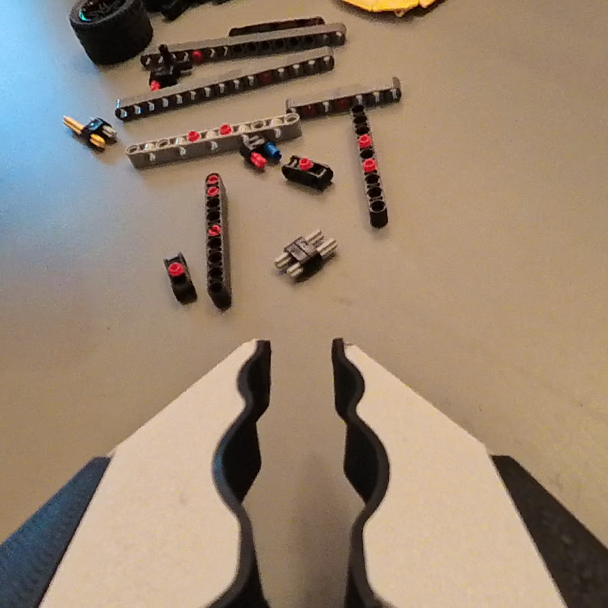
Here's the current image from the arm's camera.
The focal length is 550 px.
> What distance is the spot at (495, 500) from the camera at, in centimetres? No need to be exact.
8 centimetres or so.
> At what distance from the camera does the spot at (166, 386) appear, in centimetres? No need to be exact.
20 centimetres.
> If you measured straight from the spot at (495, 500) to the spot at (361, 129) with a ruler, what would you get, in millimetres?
Looks like 209 millimetres.
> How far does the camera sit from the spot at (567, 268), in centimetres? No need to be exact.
The depth is 20 centimetres.
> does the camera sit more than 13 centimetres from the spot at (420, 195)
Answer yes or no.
yes
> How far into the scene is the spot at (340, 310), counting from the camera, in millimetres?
That's 211 millimetres.
